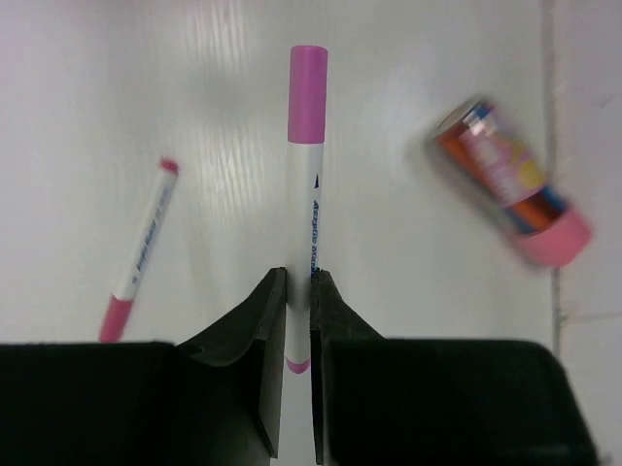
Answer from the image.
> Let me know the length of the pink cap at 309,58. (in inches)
Estimated 1.2 in.
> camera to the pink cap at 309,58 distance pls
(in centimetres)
I'd estimate 12.1 cm.
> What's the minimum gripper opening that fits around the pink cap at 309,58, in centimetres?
Somewhere near 1.2 cm.
